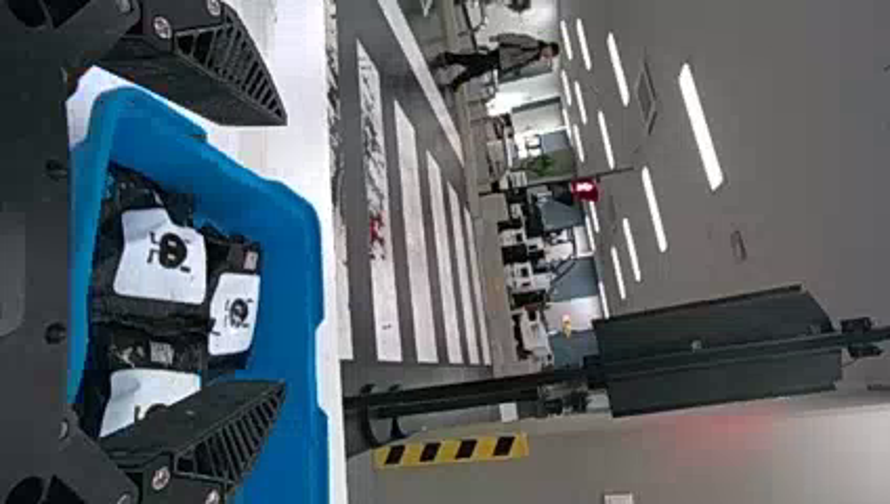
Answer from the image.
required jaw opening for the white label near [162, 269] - 0.05 metres.
